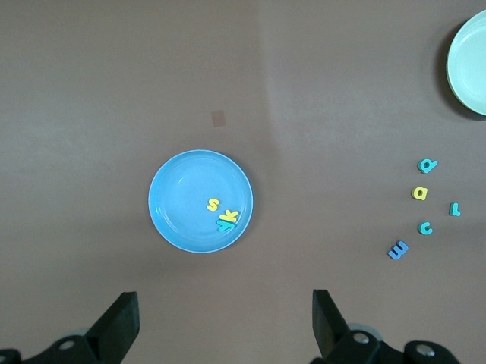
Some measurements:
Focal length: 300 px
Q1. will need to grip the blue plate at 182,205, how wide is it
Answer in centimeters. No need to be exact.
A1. I'd put it at 20 cm.

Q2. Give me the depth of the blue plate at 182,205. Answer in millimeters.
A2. Estimated at 575 mm.

